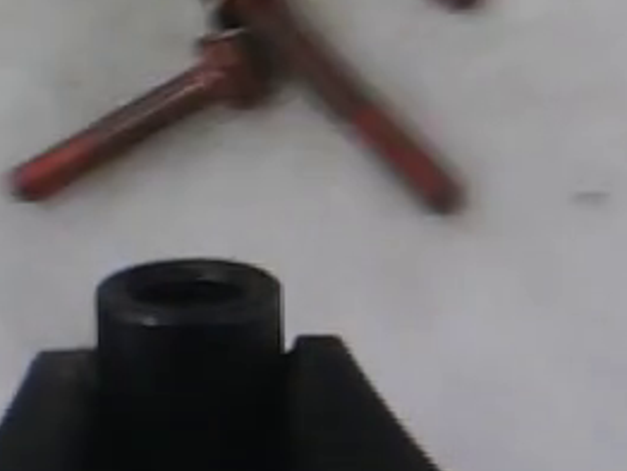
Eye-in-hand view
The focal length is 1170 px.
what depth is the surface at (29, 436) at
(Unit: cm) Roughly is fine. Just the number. 10
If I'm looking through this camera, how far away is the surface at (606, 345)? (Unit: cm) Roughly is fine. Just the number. 23
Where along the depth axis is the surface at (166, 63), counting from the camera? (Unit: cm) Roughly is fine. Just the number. 26
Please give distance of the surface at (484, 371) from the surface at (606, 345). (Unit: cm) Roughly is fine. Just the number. 2
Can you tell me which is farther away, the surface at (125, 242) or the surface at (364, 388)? surface at (125, 242)
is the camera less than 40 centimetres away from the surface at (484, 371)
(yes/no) yes
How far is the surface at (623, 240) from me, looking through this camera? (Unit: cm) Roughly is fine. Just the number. 23
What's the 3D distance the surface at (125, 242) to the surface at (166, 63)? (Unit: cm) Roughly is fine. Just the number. 4
